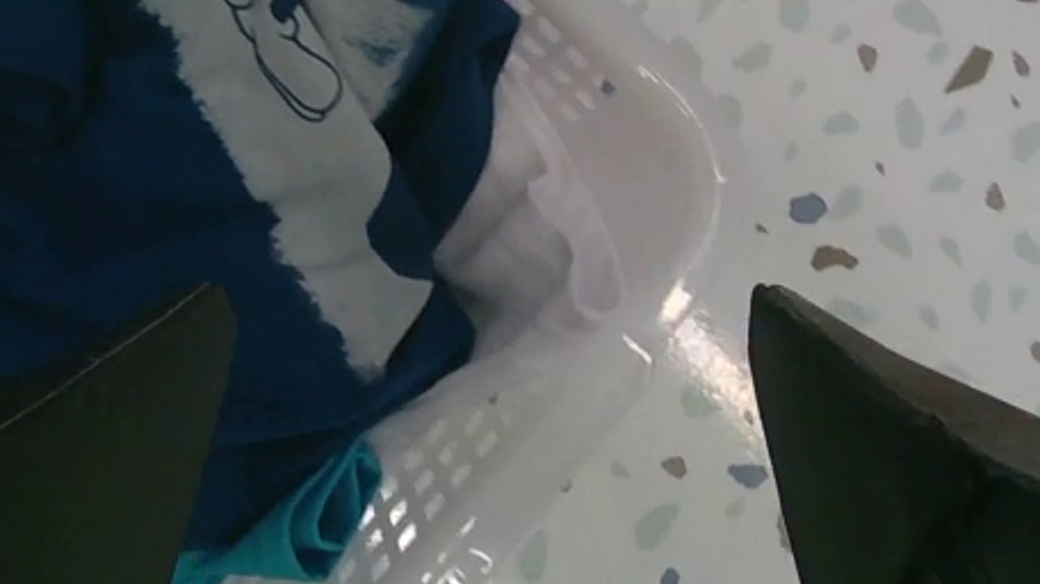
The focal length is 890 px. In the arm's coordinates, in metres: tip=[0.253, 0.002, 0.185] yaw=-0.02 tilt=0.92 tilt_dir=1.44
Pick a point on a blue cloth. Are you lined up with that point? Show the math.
Blue cloth: at (147, 30)
Where the gripper would land if it went straight down: (444, 274)
Error right in the image ≈ -0.074 m
Error up in the image ≈ 0.060 m
Image right, in the arm's axes = (cos(yaw), sin(yaw)) = (cos(-0.02), sin(-0.02)) = (1.000, -0.020)
Image up, in the arm's axes = (-sin(yaw), cos(yaw)) = (0.020, 1.000)
Move = error right · image right + error up · image up = -0.074 · (1.000, -0.020) + 0.060 · (0.020, 1.000) = (-0.073, 0.061) m
New position = tip + move = (0.253, 0.002) + (-0.073, 0.061) = (0.180, 0.063) m
Length of the move = √((-0.073)² + 0.061²) = 0.095 m
Lined up (within 0.02 m)? 0.095 ≥ 0.02, so no
